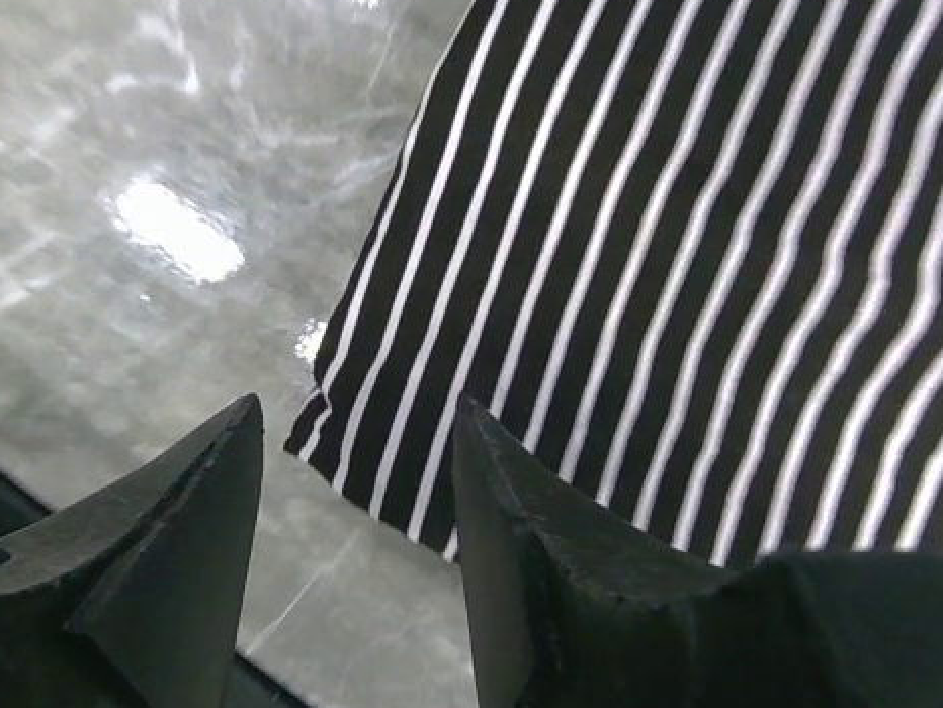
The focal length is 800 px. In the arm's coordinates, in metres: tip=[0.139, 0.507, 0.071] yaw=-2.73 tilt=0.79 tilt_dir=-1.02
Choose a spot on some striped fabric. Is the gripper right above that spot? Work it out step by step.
Striped fabric: at (693, 229)
Going straight down, the gripper lands at: (394, 374)
Gap right in the image ≈ 0.072 m
Gap up in the image ≈ 0.036 m
Image right, in the arm's axes = (cos(yaw), sin(yaw)) = (cos(-2.73), sin(-2.73)) = (-0.916, -0.400)
Image up, in the arm's axes = (-sin(yaw), cos(yaw)) = (0.400, -0.916)
Move = gap right × image right + gap up × image up = 0.072 × (-0.916, -0.400) + 0.036 × (0.400, -0.916) = (-0.052, -0.062) m
Target = tip + move = (0.139, 0.507) + (-0.052, -0.062) = (0.087, 0.445) m
Distance to move = √((-0.052)² + (-0.062)²) = 0.081 m
Lined up (within 0.02 m)? 0.081 ≥ 0.02, so no
